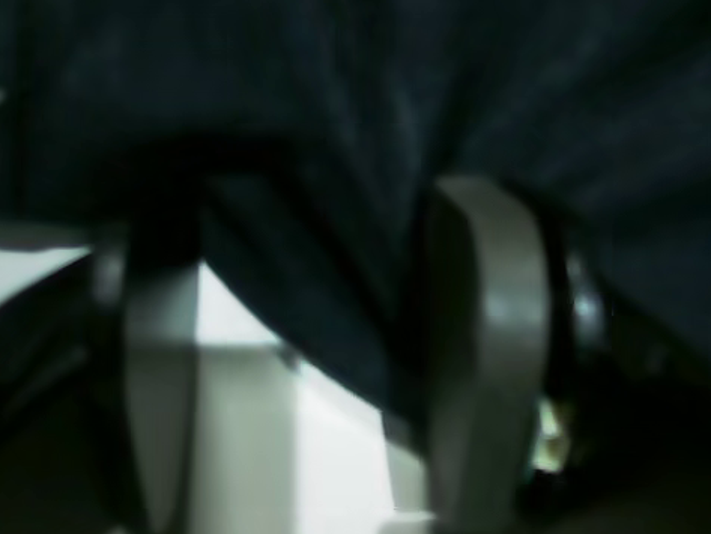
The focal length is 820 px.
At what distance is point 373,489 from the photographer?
0.121m

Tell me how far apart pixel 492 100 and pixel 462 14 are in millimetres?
13

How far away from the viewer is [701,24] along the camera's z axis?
0.394 feet

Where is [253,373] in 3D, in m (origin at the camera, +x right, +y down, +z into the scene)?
(-0.015, 0.015, 0.117)

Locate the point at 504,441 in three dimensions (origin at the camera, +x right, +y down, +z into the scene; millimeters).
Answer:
(16, 18, 86)

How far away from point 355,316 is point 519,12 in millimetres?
50

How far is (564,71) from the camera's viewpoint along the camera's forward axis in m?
0.118

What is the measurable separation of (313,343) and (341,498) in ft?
0.083

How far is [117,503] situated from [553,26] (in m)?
0.087

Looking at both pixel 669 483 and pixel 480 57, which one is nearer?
pixel 669 483

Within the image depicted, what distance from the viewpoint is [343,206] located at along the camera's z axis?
0.113 meters

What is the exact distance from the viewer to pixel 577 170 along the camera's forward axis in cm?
11.7

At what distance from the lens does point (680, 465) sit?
0.072 metres

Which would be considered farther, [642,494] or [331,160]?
[331,160]

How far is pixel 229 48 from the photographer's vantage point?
0.377ft

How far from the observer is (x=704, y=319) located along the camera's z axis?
0.386 feet

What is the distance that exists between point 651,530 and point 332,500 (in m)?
0.055

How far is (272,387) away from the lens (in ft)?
0.386

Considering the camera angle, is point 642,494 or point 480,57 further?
point 480,57

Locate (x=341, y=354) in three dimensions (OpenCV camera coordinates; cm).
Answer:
(-0.2, 1.2, 11.4)

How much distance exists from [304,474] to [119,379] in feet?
0.143
